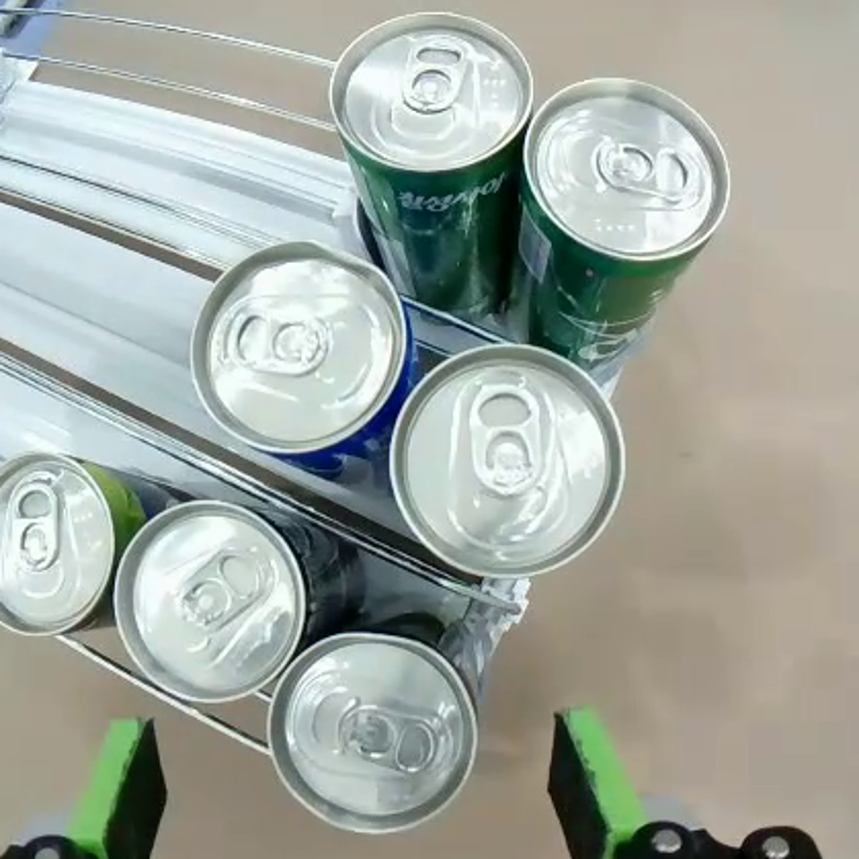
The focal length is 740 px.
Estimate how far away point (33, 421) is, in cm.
32.9
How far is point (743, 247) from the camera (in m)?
0.288
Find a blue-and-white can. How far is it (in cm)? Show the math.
Position in the image: (302, 347)
Opposite edges: (267, 452), (341, 252)
Apparent span = sqrt((341 - 267)^2 + (452 - 252)^2) = 213 px
True span: about 5.0 cm
Depth = focal length * true span / apparent span = 740 * 5.0 / 213 = 17.4 cm
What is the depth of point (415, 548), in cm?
29.5
